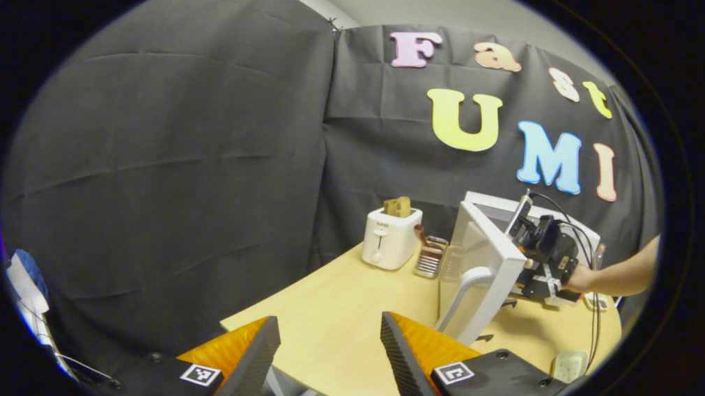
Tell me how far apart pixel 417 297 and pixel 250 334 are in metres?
0.51

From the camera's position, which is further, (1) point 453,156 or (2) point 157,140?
(1) point 453,156

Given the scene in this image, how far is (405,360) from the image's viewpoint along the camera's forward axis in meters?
0.07

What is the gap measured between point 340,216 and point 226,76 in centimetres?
88.5

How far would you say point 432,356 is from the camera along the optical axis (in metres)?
0.07

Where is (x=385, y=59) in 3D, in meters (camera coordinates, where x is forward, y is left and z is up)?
(0.960, -0.195, 0.840)

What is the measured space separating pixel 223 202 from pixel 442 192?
883 millimetres

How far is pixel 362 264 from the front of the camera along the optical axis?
674mm

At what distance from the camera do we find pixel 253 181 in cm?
74.4

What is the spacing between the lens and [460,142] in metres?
0.90

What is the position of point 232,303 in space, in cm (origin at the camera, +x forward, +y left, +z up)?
(70.1, 47.7, -47.5)

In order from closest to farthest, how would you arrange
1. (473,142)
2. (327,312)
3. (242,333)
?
(242,333) → (327,312) → (473,142)

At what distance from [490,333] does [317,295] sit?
17.52 inches

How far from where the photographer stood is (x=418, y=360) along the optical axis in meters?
0.07

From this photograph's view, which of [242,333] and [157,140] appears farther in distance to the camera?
[157,140]

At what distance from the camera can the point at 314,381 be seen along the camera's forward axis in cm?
22.6

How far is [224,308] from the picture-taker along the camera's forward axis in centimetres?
66.7

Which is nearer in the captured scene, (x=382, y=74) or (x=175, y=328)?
(x=175, y=328)

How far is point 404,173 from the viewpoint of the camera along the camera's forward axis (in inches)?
39.17

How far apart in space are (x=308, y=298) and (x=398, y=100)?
3.274 ft

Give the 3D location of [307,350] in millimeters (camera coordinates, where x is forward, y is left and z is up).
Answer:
(298, 73, -302)

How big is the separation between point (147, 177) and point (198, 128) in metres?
0.23

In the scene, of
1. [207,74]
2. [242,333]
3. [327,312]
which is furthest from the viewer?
[207,74]
